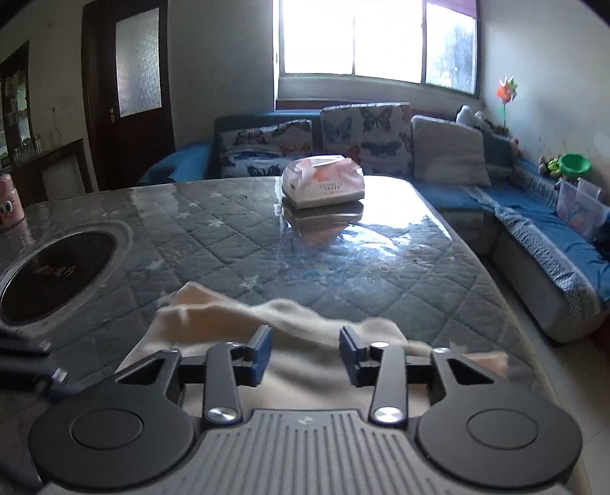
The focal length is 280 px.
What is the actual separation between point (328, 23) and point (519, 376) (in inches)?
112.49

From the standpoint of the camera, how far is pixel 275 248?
331 mm

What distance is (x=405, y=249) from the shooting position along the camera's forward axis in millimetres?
325

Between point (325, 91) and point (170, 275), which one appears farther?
point (325, 91)

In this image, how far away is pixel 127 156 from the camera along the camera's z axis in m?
1.982

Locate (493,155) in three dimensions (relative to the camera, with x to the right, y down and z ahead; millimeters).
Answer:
(1416, -817, 1670)

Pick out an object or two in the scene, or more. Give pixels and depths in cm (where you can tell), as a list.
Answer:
- window (378, 38)
- butterfly cushions (366, 133): 160.6 cm
- tissue pack (324, 187): 41.8 cm

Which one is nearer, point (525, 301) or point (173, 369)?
point (173, 369)

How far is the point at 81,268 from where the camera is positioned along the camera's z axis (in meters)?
0.306

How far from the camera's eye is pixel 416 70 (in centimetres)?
209.4

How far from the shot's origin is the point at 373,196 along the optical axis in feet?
1.534

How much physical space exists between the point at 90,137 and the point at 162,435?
2.686 metres

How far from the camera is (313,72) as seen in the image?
2142 millimetres

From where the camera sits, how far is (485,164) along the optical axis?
5.464 ft

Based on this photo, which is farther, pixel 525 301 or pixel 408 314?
pixel 525 301

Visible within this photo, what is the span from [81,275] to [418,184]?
167.3 cm

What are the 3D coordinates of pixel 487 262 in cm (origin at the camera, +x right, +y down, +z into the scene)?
(105.5, -1.4, 139.7)

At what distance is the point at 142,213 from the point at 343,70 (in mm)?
2486
